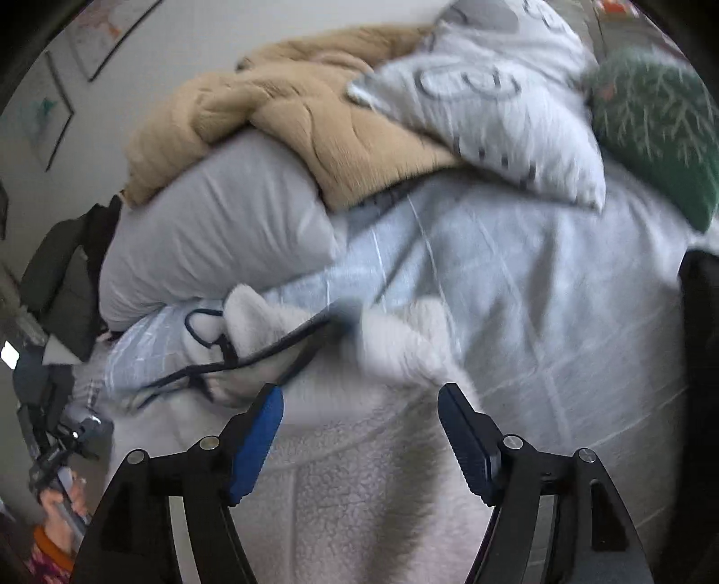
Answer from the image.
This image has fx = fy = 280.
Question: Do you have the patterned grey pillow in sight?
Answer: Yes.

